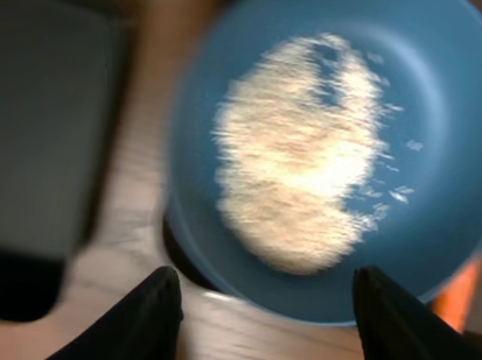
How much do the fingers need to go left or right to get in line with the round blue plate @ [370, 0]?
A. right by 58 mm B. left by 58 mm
A
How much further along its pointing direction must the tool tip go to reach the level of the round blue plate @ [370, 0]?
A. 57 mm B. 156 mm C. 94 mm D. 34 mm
B
